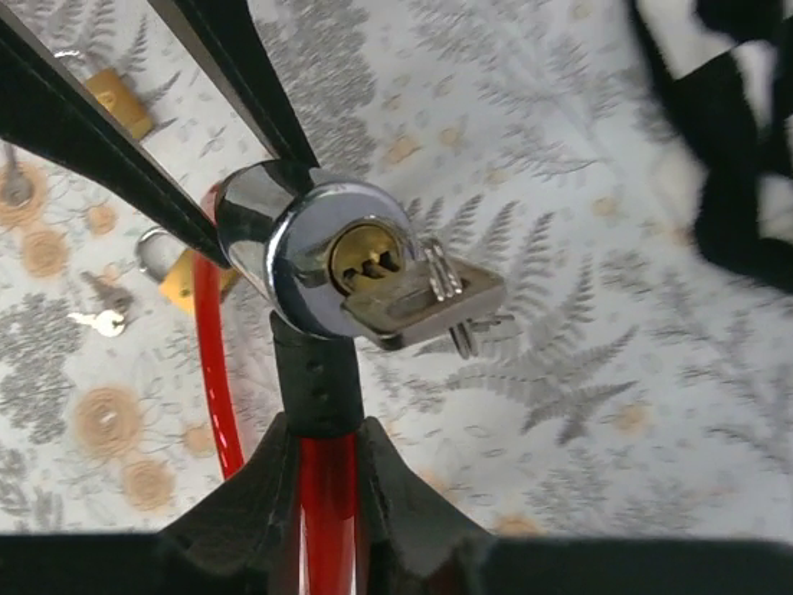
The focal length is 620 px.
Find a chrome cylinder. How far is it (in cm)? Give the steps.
Location: (288, 208)
Endpoints: (268, 298), (347, 177)
Apparent size = sqrt((347 - 268)^2 + (298 - 177)^2) = 145 px
True size ≈ 2.1 cm
Distance = focal length * true size / apparent size = 620 * 2.1 / 145 = 9.0 cm
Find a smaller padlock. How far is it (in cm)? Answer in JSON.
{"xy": [173, 277], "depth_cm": 33.5}
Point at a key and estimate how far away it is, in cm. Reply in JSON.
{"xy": [105, 323], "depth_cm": 34.9}
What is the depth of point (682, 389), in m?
0.307
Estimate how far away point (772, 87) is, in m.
0.273
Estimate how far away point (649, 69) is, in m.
0.305
